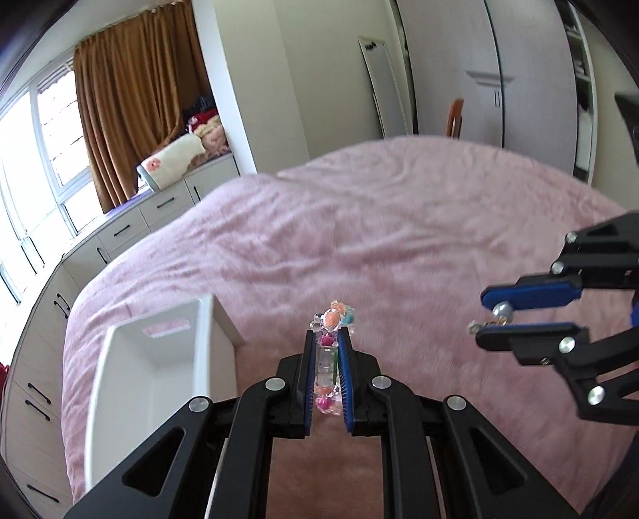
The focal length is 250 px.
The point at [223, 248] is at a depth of 50 cm.
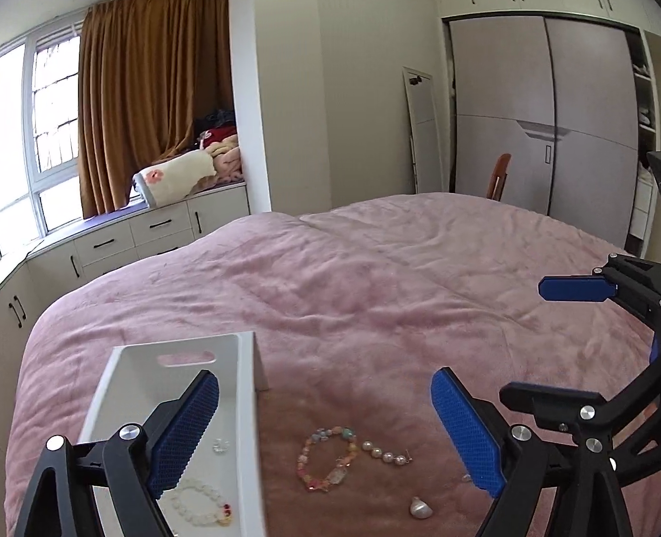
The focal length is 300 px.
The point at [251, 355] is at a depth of 28 cm.
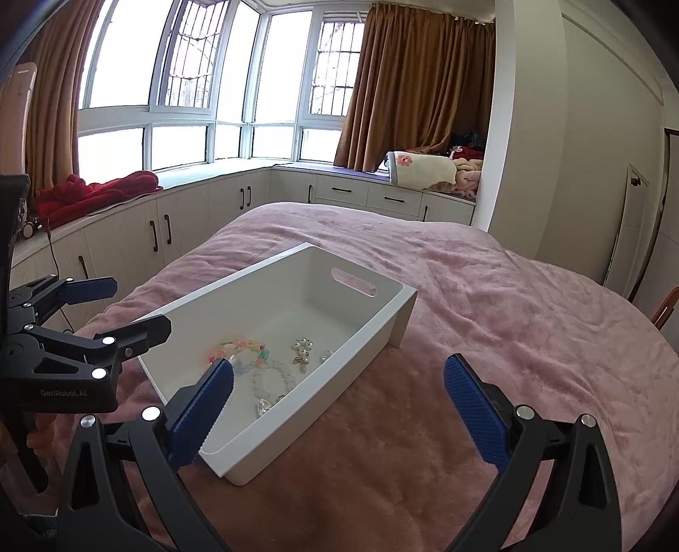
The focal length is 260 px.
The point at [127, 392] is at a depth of 22 cm.
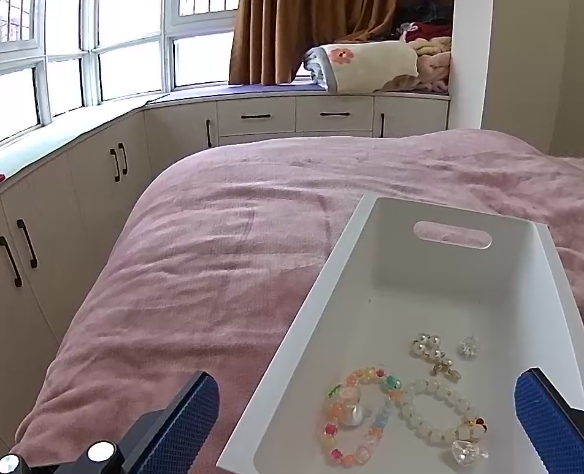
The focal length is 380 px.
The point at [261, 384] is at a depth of 17 cm.
